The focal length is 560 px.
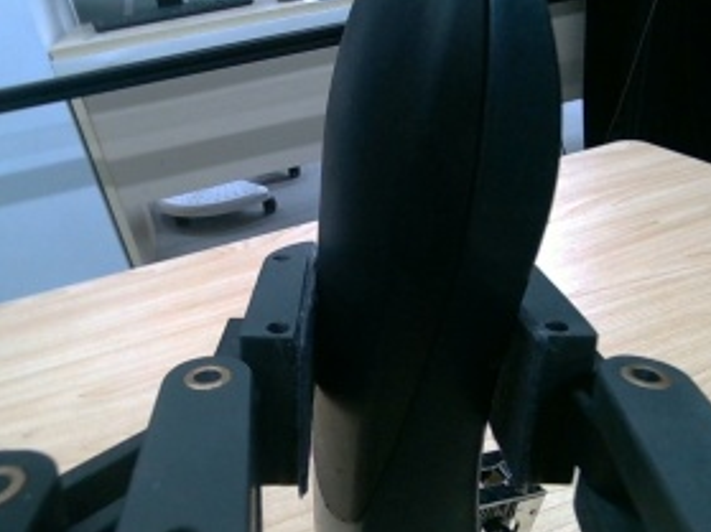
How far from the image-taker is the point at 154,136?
1404mm

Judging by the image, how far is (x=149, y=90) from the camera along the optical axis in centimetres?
134.0

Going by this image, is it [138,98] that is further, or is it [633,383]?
[138,98]

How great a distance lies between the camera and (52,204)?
4.379 ft

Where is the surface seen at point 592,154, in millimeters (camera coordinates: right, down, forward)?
(280, -133, 661)

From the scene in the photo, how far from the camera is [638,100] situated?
4.451 feet

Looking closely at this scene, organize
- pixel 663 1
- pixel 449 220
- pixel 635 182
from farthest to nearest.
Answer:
pixel 663 1 → pixel 635 182 → pixel 449 220

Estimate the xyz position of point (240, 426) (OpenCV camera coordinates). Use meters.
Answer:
(-0.013, 0.018, 0.061)

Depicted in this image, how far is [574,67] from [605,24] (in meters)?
0.232

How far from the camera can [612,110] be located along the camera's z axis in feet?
4.723

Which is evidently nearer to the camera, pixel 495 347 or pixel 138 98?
pixel 495 347

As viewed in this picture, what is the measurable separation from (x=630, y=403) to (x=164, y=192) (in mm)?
1549

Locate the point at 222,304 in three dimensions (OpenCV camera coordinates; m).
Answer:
(-0.115, 0.033, 0.475)

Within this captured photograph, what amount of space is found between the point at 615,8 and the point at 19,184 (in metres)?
1.485

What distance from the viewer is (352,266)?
0.080 meters

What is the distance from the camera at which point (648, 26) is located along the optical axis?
49.89 inches

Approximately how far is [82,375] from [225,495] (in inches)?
16.34

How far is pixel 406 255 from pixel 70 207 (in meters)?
1.478

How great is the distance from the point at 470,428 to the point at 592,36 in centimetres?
155.5

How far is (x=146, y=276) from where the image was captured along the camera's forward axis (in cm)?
53.4

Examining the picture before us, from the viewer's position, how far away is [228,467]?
2.18 inches

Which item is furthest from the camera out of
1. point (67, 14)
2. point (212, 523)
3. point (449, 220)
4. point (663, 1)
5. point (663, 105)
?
point (67, 14)

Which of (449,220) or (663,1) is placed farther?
(663,1)
